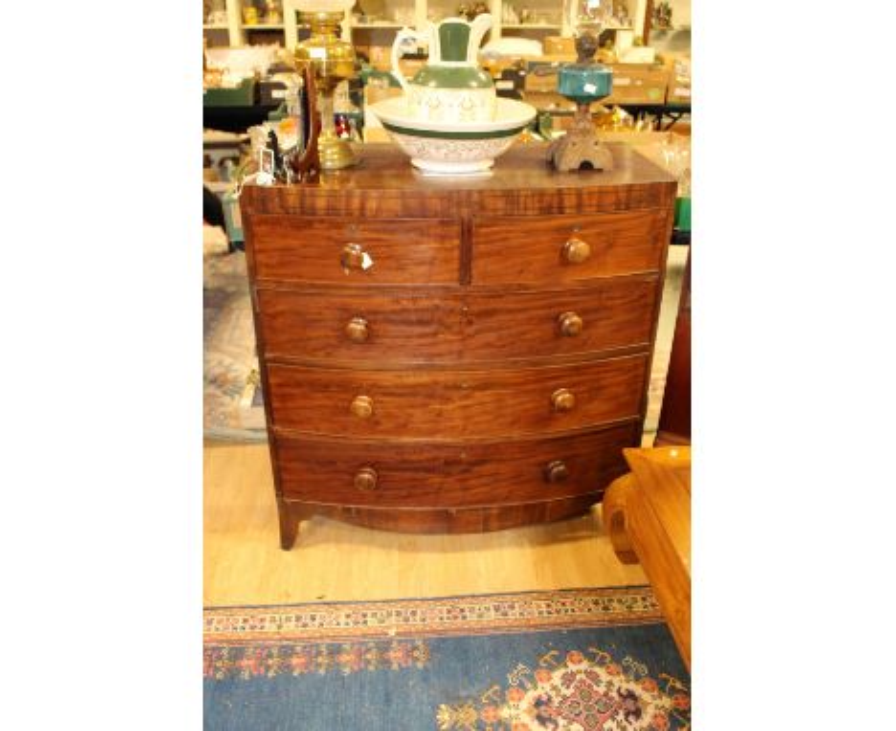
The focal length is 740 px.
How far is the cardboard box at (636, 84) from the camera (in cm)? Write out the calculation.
Opposite edges: (612, 82), (670, 82)
Physical size ~ 31.2 cm
Size in the image = 670 - 612 = 58 px
Distance from the camera = focal length * physical size / size in the image = 740 * 31.2 / 58 = 398.1 cm
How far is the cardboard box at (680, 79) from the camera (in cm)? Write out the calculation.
Opposite edges: (680, 56), (680, 102)
Physical size ~ 25.3 cm
Size in the image = 102 - 56 = 46 px
Distance from the camera = focal length * physical size / size in the image = 740 * 25.3 / 46 = 407.0 cm
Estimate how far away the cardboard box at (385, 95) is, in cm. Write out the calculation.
Opposite edges: (365, 96), (400, 96)
Physical size ~ 13.8 cm
Size in the image = 400 - 365 = 35 px
Distance from the camera = focal length * physical size / size in the image = 740 * 13.8 / 35 = 291.8 cm
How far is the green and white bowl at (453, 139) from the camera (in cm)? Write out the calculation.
Opposite edges: (372, 115), (535, 116)
Physical size ~ 33.2 cm
Size in the image = sqrt((535 - 372)**2 + (116 - 115)**2) = 163 px
Distance from the camera = focal length * physical size / size in the image = 740 * 33.2 / 163 = 150.7 cm
